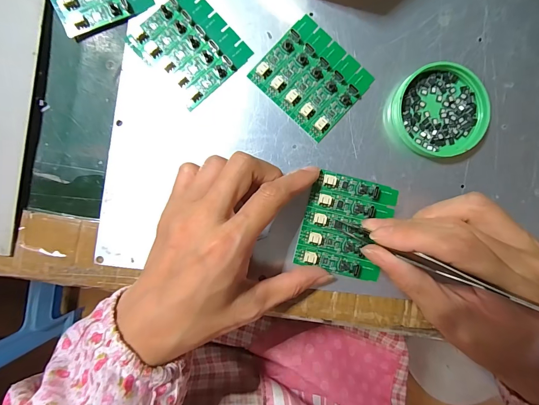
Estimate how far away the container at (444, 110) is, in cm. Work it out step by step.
Endpoints: (385, 111), (490, 111)
True span ≈ 7.4 cm
Apparent span = 490 − 385 = 105 px
Focal length ≈ 310 px
Depth = focal length × true span ÷ apparent span = 310 × 7.4 ÷ 105 = 21.8 cm
